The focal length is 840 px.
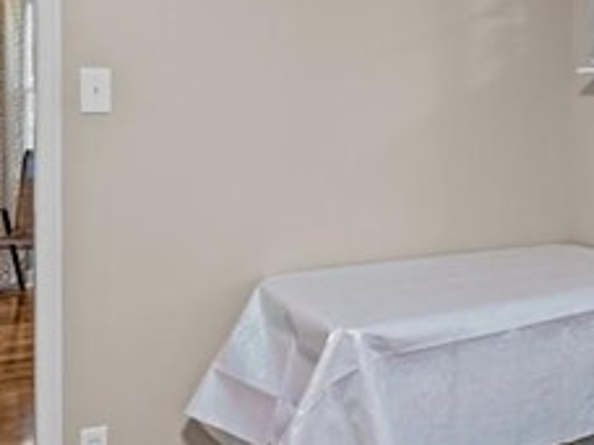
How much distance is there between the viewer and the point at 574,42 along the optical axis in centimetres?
299

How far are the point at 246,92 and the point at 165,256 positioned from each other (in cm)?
53

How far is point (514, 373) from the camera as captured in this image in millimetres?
2245

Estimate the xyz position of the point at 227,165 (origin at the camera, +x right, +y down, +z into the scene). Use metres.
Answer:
(-0.20, -0.18, 2.54)

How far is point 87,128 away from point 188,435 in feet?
3.10

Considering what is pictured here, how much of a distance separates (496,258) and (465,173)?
317 millimetres

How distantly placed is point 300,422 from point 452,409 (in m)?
0.41

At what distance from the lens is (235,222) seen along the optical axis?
2.58 meters

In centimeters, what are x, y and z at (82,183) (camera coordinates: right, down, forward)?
(-58, -12, 239)

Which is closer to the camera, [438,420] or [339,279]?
[438,420]

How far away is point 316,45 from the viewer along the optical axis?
2.61 m

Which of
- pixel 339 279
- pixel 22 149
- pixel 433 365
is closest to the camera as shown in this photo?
pixel 433 365

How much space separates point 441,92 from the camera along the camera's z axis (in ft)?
9.25

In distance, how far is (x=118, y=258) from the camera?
2.45 m

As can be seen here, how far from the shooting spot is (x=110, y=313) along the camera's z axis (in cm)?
246

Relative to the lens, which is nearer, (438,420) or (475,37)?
(438,420)

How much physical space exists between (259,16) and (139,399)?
1160 mm

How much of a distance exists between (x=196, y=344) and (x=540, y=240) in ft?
4.28

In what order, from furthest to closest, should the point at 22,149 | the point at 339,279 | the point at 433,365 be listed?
the point at 22,149 → the point at 339,279 → the point at 433,365

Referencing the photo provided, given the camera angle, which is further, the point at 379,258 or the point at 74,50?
the point at 379,258

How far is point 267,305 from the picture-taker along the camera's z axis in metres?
2.49

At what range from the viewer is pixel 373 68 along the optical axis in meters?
2.70

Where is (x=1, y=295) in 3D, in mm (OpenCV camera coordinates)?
(-1929, 451, 5932)
